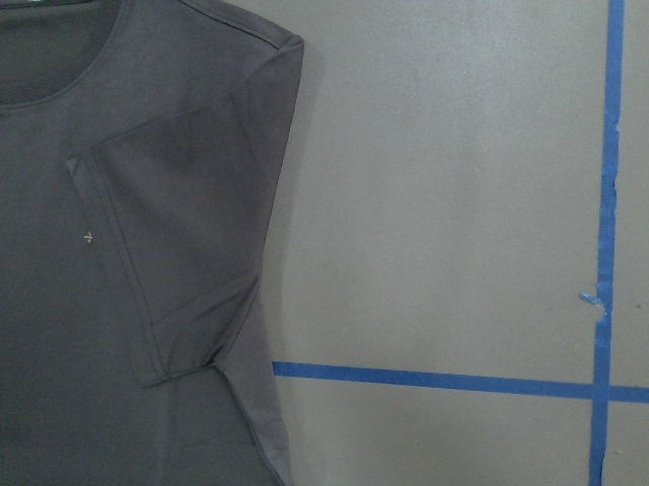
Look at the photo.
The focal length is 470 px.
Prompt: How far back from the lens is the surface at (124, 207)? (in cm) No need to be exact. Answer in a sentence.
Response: Measured from the camera, the surface at (124, 207) is 34 centimeters away.

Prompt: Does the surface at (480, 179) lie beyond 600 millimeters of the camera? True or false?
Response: false

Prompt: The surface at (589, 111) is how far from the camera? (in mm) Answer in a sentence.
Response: The surface at (589, 111) lies at roughly 309 millimeters from the camera.

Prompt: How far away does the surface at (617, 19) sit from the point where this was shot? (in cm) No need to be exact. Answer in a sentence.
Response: The distance between the lens and the surface at (617, 19) is 31 centimeters.

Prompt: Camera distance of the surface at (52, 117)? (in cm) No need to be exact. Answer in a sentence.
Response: The depth of the surface at (52, 117) is 35 centimeters.

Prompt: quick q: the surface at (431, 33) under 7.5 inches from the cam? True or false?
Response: false

